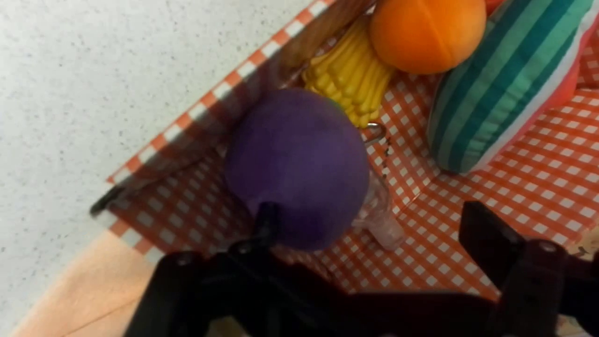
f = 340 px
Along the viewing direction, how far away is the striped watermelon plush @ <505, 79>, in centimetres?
about 17.8 cm

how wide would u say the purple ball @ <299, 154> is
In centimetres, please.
about 6.4 cm

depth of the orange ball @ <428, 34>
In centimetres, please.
about 16.6 cm

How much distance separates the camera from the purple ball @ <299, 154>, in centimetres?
about 14.9 cm

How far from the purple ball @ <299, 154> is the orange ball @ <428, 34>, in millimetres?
about 87 mm

